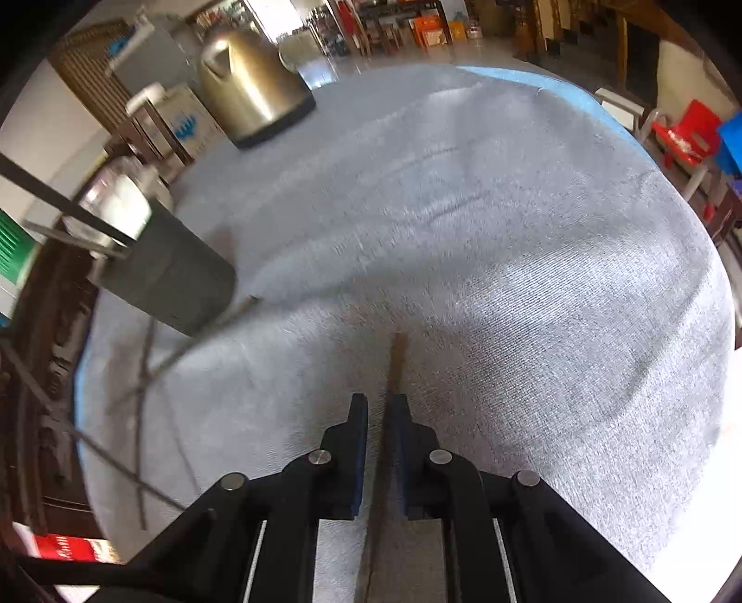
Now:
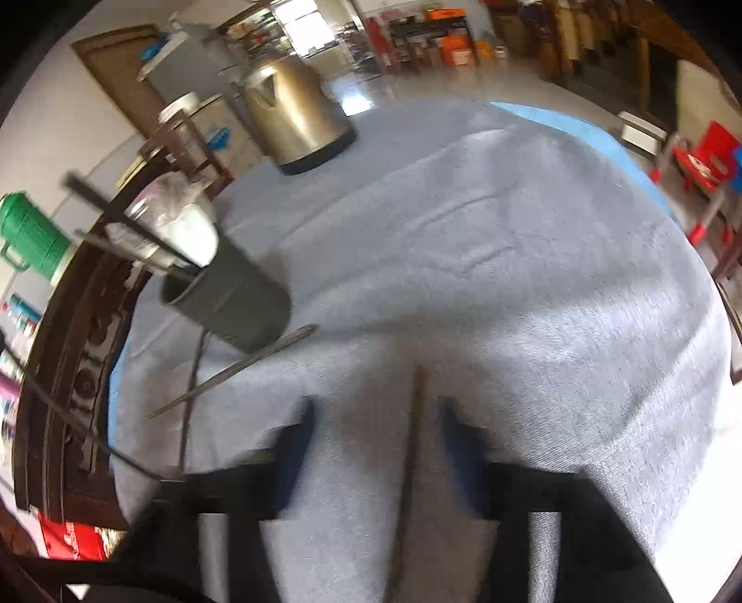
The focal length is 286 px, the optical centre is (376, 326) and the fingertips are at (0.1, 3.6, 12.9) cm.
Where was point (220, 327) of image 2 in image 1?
[157, 308]
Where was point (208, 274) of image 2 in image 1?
[135, 248]
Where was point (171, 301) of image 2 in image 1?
[103, 282]
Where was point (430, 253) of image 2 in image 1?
[386, 208]
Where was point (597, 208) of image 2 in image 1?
[575, 159]
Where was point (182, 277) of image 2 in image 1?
[121, 258]
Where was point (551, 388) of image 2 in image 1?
[538, 355]
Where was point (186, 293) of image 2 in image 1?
[116, 271]
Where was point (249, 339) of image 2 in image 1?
[189, 320]
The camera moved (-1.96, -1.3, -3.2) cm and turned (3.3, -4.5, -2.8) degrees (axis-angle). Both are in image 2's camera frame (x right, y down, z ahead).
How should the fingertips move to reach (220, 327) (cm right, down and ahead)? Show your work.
Match in image 1: (157, 308)
Lens distortion: too large to triangulate
Depth ~ 20.6 cm
Right of the camera ~ -12.5 cm
Down from the camera ~ 0.0 cm
Offset = (right, down, depth) - fingertips = (-12.5, 0.0, 20.6) - (0.1, 3.6, 12.9) = (-12.6, -3.6, 7.7) cm
Between the fingers? no
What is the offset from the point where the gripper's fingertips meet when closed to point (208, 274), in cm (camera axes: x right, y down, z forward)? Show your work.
Match in image 1: (135, 248)
Lens distortion: too large to triangulate
Depth ~ 17.3 cm
Right of the camera ~ -11.7 cm
Down from the camera ~ -3.6 cm
Offset = (right, down, depth) - fingertips = (-11.7, -3.6, 17.3) - (0.1, 3.6, 12.9) = (-11.8, -7.2, 4.4) cm
Between the fingers? no
